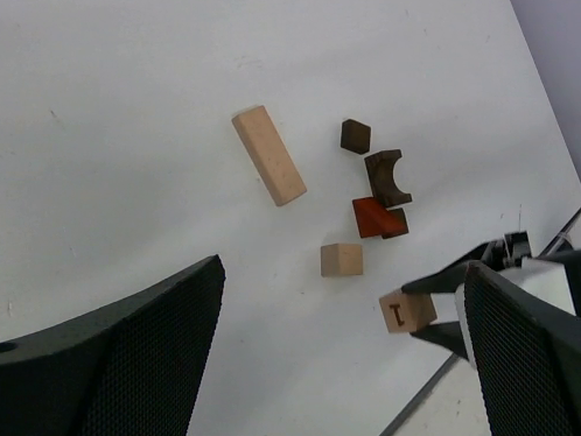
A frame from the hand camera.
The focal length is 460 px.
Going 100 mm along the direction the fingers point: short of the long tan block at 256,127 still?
yes
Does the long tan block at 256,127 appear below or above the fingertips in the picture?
In the picture, the long tan block at 256,127 is above the fingertips.
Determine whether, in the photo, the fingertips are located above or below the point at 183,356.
In the photo, the fingertips are above the point at 183,356.
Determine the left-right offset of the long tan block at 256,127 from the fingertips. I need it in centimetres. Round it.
My estimate is 9 cm to the left.
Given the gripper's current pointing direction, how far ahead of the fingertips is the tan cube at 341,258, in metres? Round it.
0.16 m from the fingertips.
